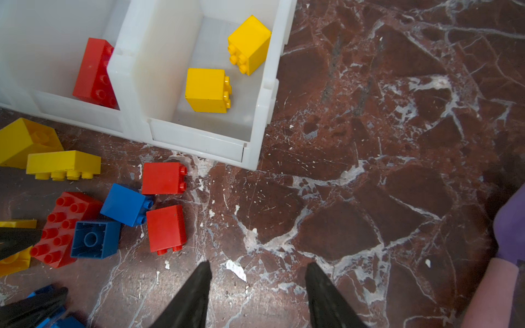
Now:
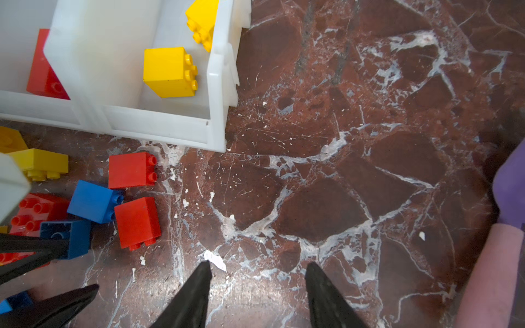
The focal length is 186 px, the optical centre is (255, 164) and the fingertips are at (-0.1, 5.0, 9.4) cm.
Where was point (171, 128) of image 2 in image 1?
[209, 145]
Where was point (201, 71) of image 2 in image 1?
[234, 90]
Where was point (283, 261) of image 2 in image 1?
[300, 276]
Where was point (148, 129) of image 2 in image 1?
[186, 143]
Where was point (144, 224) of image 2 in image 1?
[173, 231]
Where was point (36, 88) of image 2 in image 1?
[82, 94]
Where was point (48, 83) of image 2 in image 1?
[93, 90]
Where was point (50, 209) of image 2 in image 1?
[85, 209]
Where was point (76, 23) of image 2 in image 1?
[139, 46]
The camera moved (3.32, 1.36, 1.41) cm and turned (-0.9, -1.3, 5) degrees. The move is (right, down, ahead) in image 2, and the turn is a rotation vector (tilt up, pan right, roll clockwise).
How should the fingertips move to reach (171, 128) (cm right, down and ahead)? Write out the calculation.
Match in image 1: (209, 145)
Lens distortion: small
With the camera's turn undone = (209, 145) rotated by (0.9, 1.3, -5) degrees = (212, 146)
Shift in x = 212 − 171 = 41 px
Pixels from centre = 212 − 255 = -43 px
Depth = (focal length × move right − pixels from centre × move ahead) ÷ shift = (186 × 3.32 − (-43) × 1.41) ÷ 41 = (617.52 − (-60.63)) ÷ 41 = 678.15 ÷ 41 = 16.5 cm
Right of the camera ≈ -7.6 cm
Down from the camera ≈ -3.0 cm
From the fingertips = (right, down, depth) − fingertips = (-7.6, -3.0, 16.5) − (-0.1, 5.0, 9.4) = (-7.5, -8.0, 7.1) cm
Between the fingers? no
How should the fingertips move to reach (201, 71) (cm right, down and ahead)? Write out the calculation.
Match in image 1: (234, 90)
Lens distortion: small
With the camera's turn undone = (234, 90) rotated by (0.9, 1.3, -5) degrees = (232, 89)
Shift in x = 232 − 201 = 31 px
Pixels from centre = 232 − 255 = -23 px
Depth = (focal length × move right − pixels from centre × move ahead) ÷ shift = (186 × 3.32 − (-23) × 1.41) ÷ 31 = (617.52 − (-32.43)) ÷ 31 = 649.95 ÷ 31 = 21.0 cm
Right of the camera ≈ -6.2 cm
Down from the camera ≈ -9.9 cm
From the fingertips = (right, down, depth) − fingertips = (-6.2, -9.9, 21.0) − (-0.1, 5.0, 9.4) = (-6.1, -14.9, 11.6) cm
Between the fingers? no
